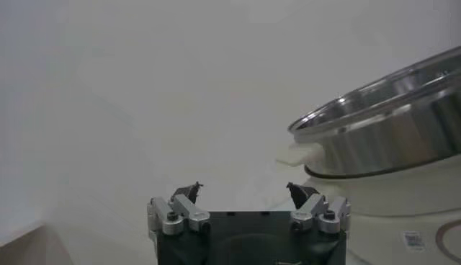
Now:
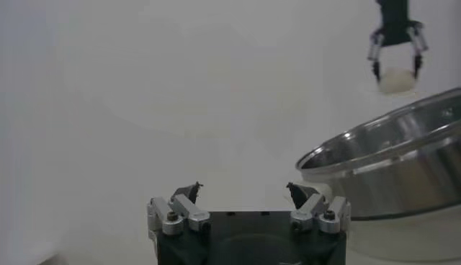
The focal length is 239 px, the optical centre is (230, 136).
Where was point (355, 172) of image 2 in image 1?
[348, 129]
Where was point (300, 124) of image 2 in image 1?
[294, 93]
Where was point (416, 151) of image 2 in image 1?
[410, 105]
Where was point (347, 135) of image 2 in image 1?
[342, 100]
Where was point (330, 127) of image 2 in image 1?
[325, 96]
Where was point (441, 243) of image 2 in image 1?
[427, 196]
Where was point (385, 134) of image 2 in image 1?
[380, 98]
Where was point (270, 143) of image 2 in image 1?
[264, 112]
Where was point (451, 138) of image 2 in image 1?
[447, 91]
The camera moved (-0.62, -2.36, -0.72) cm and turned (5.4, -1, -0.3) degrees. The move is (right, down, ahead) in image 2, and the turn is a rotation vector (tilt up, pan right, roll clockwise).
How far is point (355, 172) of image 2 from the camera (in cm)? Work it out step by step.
In image 1: (348, 129)
Lens distortion: small
Without the rotation = (348, 129) rotated by (-5.4, 1, 0.3) degrees = (353, 152)
Shift in y = 152 - 172 = -20 px
Pixels from centre = 152 - 136 = 16 px
Depth = (focal length · move down - pixels from centre · move ahead) / shift = (239 · (-2.36) - 16 · (-0.72)) / (-20) = (-564.04 - (-11.52)) / (-20) = -552.52 / (-20) = 27.6 cm
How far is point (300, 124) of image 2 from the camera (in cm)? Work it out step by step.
In image 1: (294, 93)
Lens distortion: small
Without the rotation = (294, 93) rotated by (-5.4, 1, 0.3) degrees = (298, 116)
Shift in y = 116 - 124 = -8 px, too small to triangulate
Estimated depth ≈ 69.9 cm
